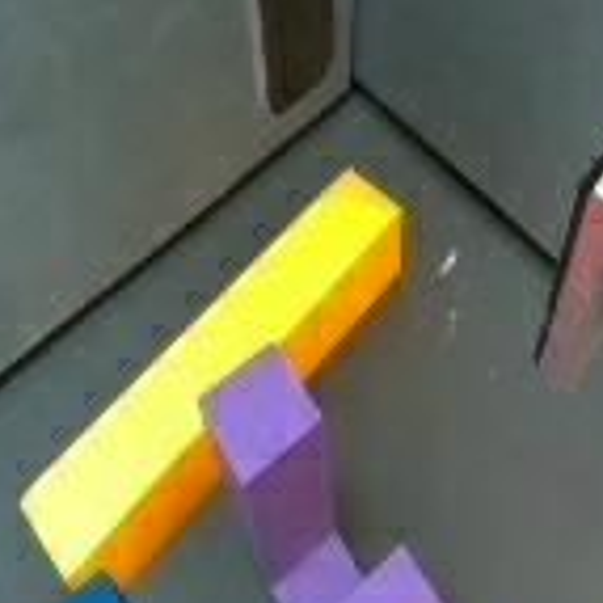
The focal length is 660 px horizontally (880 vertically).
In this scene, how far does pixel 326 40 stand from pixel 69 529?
0.638ft

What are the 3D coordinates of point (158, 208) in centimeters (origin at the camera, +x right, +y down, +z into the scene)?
(-7.9, -3.9, 38.2)

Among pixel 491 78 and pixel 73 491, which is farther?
pixel 491 78

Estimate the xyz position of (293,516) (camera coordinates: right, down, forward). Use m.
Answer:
(-0.003, 0.057, 0.231)

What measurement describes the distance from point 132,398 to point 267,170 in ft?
0.52

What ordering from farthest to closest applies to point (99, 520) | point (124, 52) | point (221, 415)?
point (124, 52), point (99, 520), point (221, 415)

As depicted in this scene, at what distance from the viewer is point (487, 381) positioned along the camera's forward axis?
32.7 cm

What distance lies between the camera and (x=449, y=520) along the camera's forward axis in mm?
294

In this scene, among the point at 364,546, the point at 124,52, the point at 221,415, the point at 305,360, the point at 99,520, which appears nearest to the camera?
the point at 221,415

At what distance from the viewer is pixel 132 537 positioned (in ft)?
0.93

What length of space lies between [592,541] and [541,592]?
0.03 meters

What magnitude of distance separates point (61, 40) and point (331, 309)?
17.6cm

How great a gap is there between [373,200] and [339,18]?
0.409ft

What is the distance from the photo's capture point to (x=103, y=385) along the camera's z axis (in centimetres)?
35.0

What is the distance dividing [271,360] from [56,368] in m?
0.18

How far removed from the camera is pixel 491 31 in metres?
0.37

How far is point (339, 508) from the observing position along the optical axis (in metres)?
0.30

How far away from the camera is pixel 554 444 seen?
0.31 meters

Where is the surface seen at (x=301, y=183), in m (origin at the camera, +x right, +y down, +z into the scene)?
(0.001, -0.054, 0.407)

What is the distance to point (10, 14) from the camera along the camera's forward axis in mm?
349

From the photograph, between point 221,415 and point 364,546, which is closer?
point 221,415

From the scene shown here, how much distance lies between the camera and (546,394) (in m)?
0.32

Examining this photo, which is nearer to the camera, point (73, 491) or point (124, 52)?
point (73, 491)
